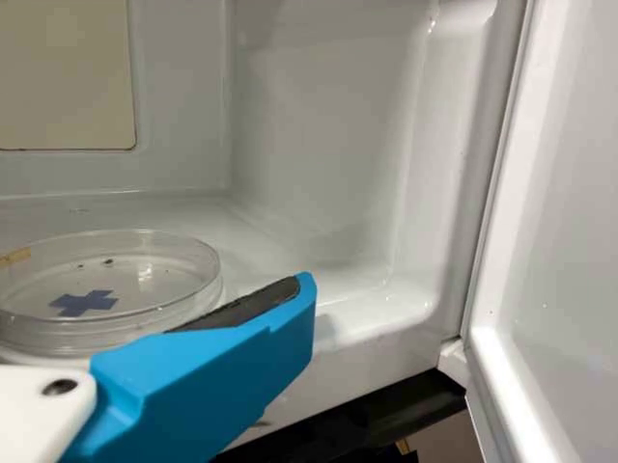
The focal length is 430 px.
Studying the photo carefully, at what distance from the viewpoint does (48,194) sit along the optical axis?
0.32 metres

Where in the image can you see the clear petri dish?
(146, 280)

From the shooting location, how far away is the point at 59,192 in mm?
326
